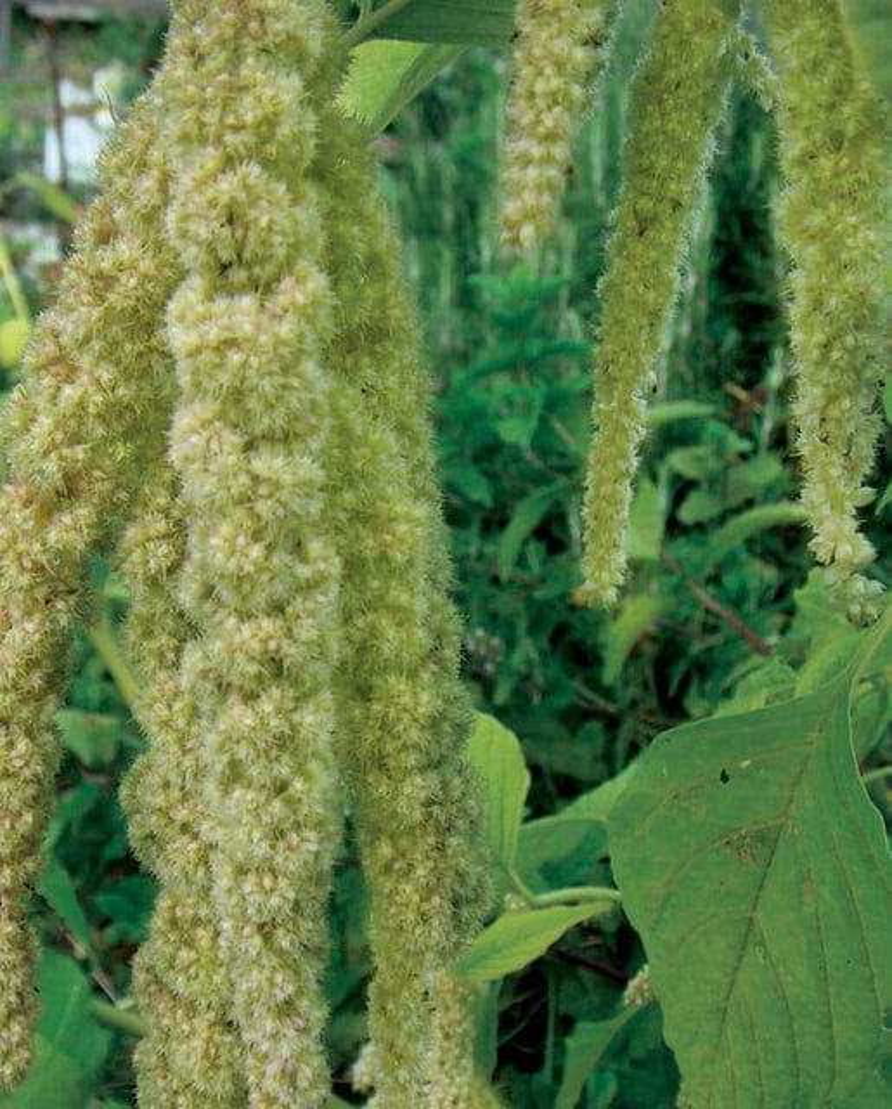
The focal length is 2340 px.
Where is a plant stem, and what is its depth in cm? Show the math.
Position in the image: (115, 662)
Opposite edges: (96, 624), (134, 702)
Size in pixels = √((134 - 96)² + (702 - 624)²) = 87 px
Actual size ≈ 2.8 cm
Distance = focal length × actual size / size in pixels = 2340 × 2.8 / 87 = 75.3 cm
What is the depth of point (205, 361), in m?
0.470
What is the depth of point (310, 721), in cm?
47.6
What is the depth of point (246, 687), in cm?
47.6
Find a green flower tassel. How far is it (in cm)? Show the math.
Position in the image: (392, 633)
Opposite edges: (343, 120), (426, 1097)
Size in pixels = √((426 - 343)² + (1097 - 120)²) = 981 px
Actual size ≈ 21.4 cm
Distance = focal length × actual size / size in pixels = 2340 × 21.4 / 981 = 51.0 cm
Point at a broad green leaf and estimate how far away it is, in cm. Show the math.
Position in the image: (522, 940)
Opposite edges: (452, 972), (610, 901)
Size in pixels = √((610 - 452)² + (972 - 901)²) = 173 px
Actual size ≈ 4.8 cm
Distance = focal length × actual size / size in pixels = 2340 × 4.8 / 173 = 64.9 cm
